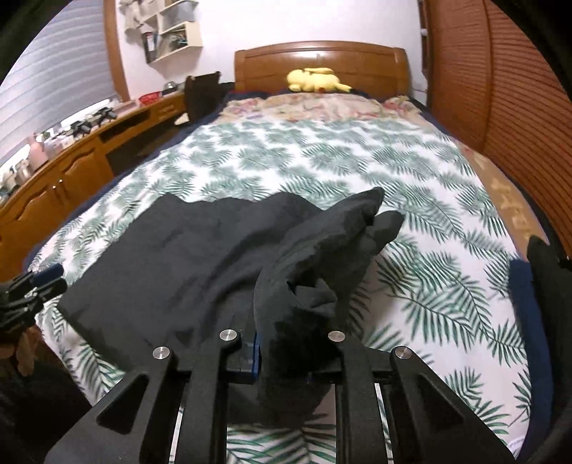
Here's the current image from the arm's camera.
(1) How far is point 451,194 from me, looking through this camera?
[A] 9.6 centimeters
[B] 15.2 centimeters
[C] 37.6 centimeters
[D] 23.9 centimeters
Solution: [C]
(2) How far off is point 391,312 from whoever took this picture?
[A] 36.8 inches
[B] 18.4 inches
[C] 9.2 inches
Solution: [C]
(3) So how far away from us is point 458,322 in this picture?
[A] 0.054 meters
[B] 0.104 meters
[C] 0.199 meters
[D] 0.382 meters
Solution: [C]
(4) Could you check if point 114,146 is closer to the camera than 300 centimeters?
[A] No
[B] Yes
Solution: [B]
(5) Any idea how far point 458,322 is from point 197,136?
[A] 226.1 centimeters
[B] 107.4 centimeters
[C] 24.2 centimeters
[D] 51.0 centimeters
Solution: [B]
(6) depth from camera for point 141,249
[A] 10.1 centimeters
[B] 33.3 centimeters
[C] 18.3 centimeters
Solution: [B]
